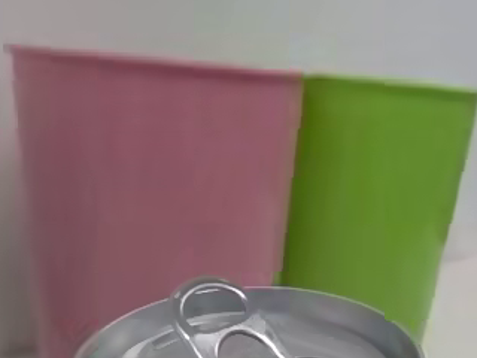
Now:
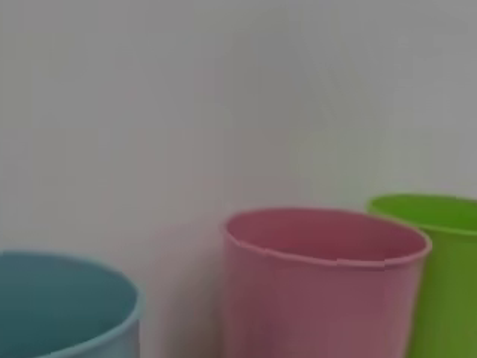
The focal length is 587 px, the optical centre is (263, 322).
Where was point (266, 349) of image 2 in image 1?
[53, 215]
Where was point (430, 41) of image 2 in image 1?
out of view
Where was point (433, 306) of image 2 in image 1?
[329, 193]
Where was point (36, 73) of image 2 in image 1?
out of view
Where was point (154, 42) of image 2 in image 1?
out of view
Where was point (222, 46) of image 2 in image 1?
out of view
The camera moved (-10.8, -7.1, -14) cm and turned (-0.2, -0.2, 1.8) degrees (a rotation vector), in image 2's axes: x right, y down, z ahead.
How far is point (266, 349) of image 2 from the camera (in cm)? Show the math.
Match in image 1: (53, 215)
Lens distortion: small
Corrected for the turn = (53, 215) rotated by (0.2, 0.2, -1.8) degrees = (52, 220)
Parallax in x = 52 − 266 = -214 px
Pixels from centre = 52 − 263 = -211 px
Depth = (focal length × move right − pixels from centre × move ahead) ÷ parallax = (587 × (-10.8) − (-211) × (-14)) ÷ (-214) = (-6339.6 − 2954) ÷ (-214) = -9293.6 ÷ (-214) = 43.4 cm
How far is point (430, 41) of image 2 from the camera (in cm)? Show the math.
Match in image 1: out of view, so can't triangulate
Depth by eye ≈ 59.9 cm
